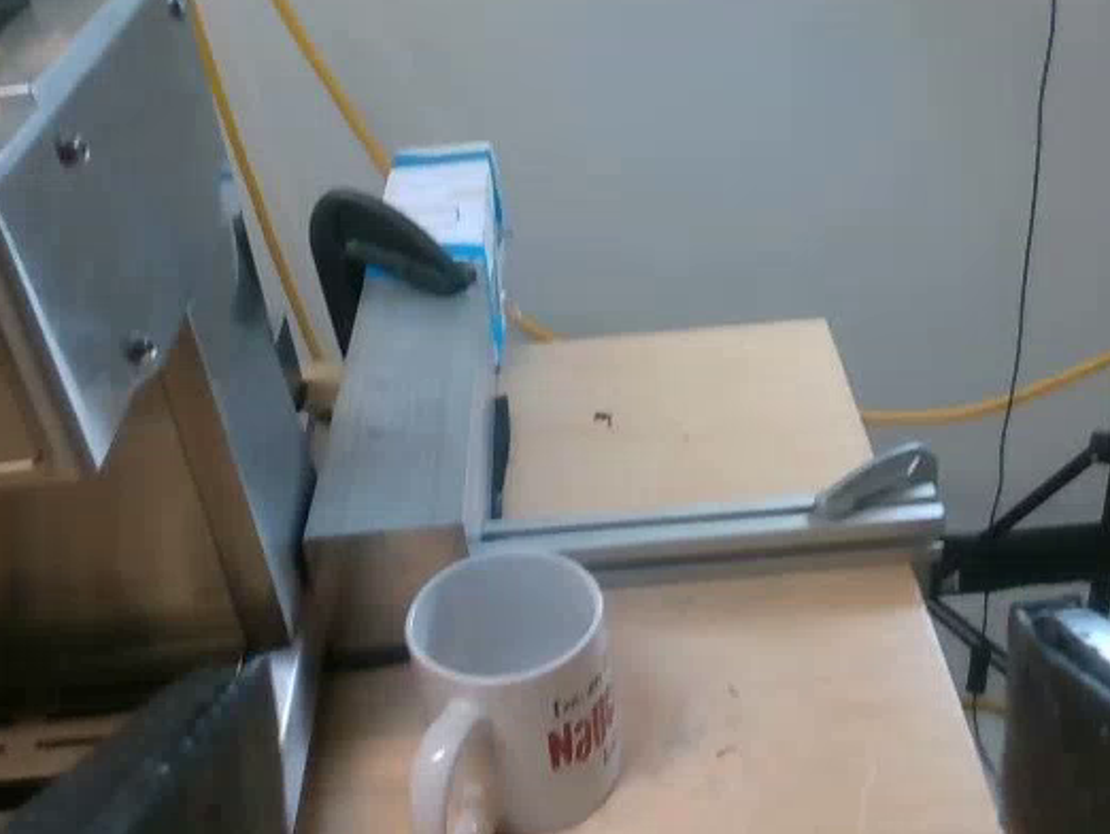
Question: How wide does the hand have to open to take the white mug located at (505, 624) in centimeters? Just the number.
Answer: 7.8

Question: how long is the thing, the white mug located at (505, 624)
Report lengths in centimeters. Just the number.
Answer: 11.8

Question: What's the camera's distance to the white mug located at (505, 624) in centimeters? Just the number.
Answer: 57.9

